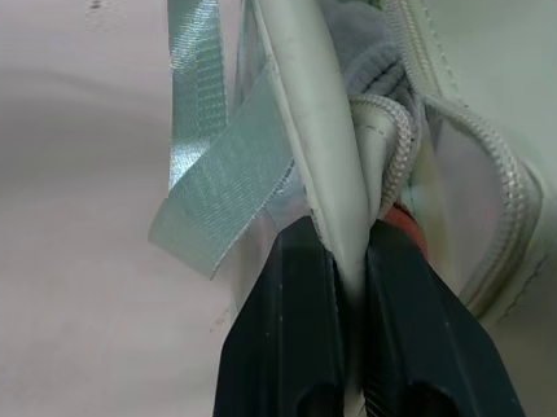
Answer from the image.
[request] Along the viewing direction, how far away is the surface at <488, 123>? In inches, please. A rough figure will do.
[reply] The camera is 4 inches from the surface at <488, 123>.
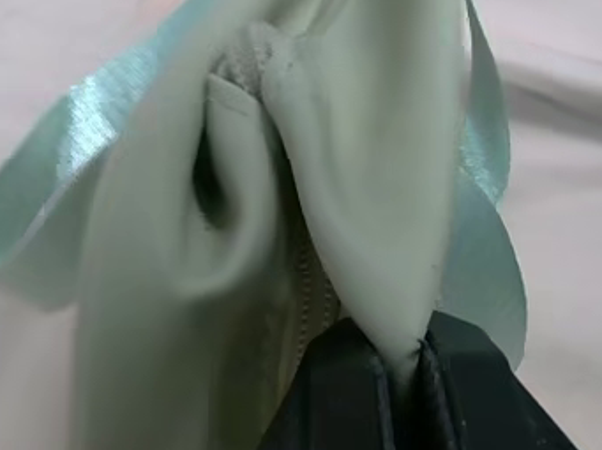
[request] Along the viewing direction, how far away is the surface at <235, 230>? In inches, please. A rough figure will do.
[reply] The camera is 4 inches from the surface at <235, 230>.
